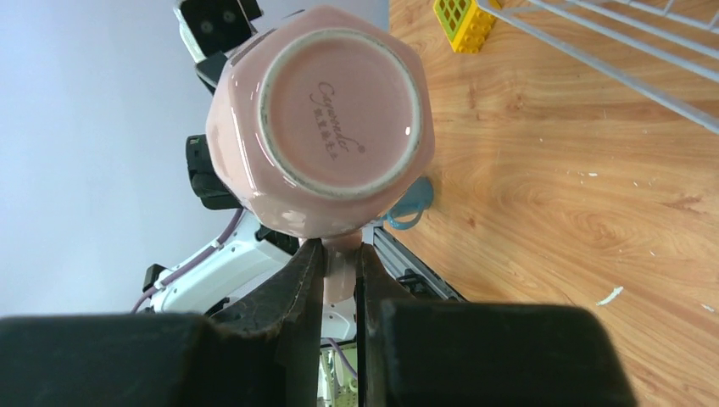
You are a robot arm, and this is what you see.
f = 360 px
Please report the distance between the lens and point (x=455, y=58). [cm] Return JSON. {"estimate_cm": 51.8}
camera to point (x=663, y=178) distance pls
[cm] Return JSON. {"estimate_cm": 26.4}
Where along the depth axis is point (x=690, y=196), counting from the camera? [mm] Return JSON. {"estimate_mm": 248}
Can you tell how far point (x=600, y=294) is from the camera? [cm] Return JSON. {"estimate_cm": 31.7}
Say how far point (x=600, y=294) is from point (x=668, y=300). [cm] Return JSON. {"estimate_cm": 5.5}
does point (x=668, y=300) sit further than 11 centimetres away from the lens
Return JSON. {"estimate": true}
